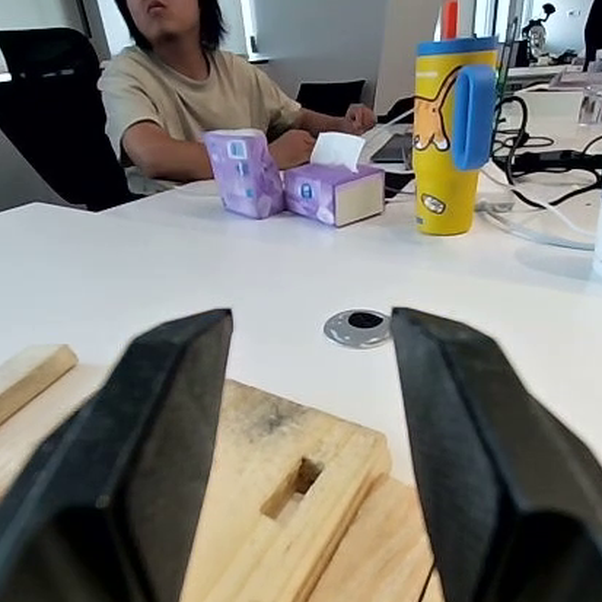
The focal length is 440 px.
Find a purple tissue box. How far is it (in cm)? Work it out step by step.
Location: (248, 175)
Endpoints: (233, 131), (260, 217)
Size in pixels = √((260 - 233)² + (217 - 131)²) = 90 px
True size ≈ 12.3 cm
Depth = focal length · true size / size in pixels = 440 · 12.3 / 90 = 60.1 cm
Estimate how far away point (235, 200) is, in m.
0.674
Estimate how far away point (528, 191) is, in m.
0.648
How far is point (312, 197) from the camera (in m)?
0.611
